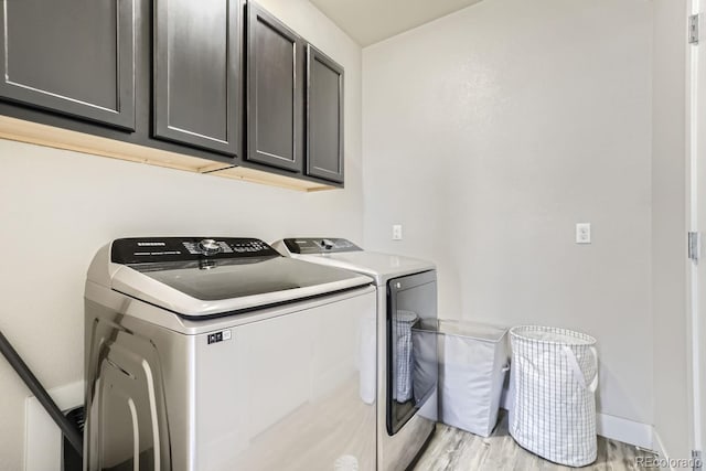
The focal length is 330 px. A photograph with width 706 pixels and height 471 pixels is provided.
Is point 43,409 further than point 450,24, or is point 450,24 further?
point 450,24

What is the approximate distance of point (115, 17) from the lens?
100cm

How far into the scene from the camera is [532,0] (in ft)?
7.11

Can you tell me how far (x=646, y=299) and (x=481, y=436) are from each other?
123cm

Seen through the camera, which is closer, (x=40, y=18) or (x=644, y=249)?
(x=40, y=18)

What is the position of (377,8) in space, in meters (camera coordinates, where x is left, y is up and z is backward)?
(-0.18, 1.66, -2.40)

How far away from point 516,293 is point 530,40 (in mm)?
1688

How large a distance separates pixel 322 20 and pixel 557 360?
271cm

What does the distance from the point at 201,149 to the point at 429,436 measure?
1968 millimetres

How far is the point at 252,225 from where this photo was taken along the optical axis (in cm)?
191

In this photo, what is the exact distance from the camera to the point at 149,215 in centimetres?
142

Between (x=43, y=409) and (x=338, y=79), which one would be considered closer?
(x=43, y=409)

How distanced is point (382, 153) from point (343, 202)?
555mm

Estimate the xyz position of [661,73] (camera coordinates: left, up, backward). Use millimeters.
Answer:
(-1580, 831, -1687)

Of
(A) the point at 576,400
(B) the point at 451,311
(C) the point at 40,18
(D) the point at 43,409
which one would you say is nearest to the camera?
(C) the point at 40,18

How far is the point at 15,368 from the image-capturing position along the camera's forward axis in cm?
101

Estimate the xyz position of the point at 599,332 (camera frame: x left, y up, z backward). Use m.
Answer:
(-1.48, -0.58, -1.97)

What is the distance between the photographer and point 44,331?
1.12m

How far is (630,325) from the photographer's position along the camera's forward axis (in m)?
1.90

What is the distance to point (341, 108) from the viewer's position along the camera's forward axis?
2107 mm

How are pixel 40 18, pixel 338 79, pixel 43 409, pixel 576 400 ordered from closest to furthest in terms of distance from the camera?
1. pixel 40 18
2. pixel 43 409
3. pixel 576 400
4. pixel 338 79

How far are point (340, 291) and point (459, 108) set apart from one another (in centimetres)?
186

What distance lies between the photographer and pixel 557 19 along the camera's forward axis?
82.2 inches
